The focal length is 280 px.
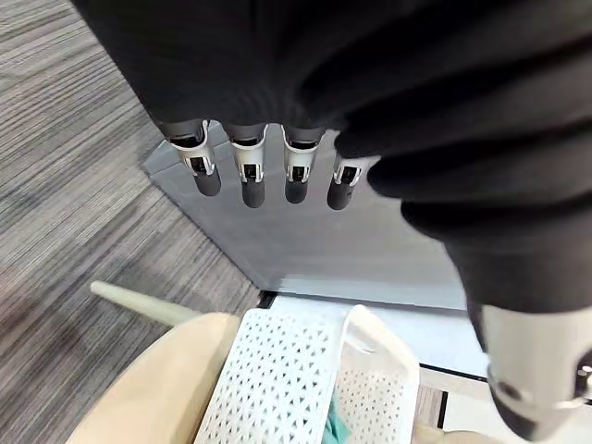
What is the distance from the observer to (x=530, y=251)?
2.47 inches

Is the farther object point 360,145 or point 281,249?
point 281,249

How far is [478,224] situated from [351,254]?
1.737ft

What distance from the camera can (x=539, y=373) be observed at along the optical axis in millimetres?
106

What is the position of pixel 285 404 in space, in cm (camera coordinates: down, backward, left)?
(13.0, -21.1, 1.3)

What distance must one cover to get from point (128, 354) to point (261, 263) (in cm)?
37.2

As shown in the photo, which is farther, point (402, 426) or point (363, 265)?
point (363, 265)

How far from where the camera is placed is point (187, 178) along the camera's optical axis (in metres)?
0.644

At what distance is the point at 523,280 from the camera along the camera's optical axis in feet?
0.253

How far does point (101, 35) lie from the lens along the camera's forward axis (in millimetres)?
61

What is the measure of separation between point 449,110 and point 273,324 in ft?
0.773

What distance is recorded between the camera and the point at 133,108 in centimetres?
63.2

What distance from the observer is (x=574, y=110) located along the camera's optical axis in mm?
46

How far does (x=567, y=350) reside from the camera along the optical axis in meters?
0.094

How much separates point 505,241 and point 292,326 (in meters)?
0.211

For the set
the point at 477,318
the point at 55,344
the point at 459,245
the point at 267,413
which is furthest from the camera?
the point at 55,344

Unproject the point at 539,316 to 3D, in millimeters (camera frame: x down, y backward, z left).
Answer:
(27, -88, -75)

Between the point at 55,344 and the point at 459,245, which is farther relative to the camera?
the point at 55,344

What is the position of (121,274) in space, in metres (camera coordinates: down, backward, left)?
(0.091, -0.592, 0.383)

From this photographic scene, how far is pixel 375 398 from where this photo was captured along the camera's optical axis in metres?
0.379

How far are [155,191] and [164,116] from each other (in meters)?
0.659

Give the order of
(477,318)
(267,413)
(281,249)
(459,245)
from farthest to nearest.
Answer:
1. (281,249)
2. (267,413)
3. (477,318)
4. (459,245)

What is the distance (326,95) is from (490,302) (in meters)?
0.083
